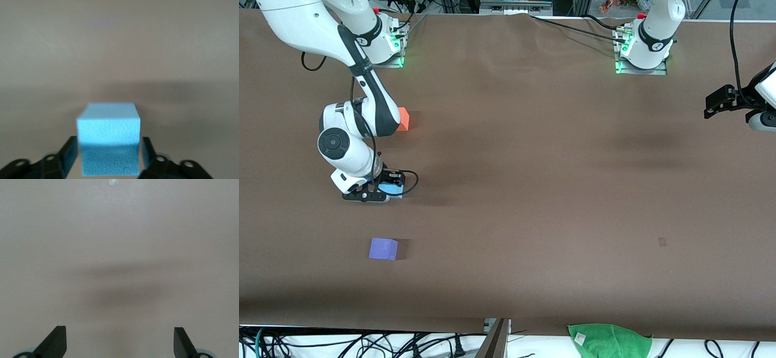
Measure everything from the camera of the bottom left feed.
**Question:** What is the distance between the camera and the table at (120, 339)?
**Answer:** Approximately 25.4 inches.

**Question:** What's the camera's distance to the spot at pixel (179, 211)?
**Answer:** 20.5 inches, roughly.

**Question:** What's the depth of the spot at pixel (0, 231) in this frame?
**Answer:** The depth is 22.0 inches.

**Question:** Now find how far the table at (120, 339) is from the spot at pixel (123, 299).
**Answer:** Close to 6.0 inches.

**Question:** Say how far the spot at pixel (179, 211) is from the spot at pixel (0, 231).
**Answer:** Roughly 20.9 inches in a straight line.

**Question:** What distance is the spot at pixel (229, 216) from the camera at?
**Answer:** It's roughly 20.4 inches from the lens.

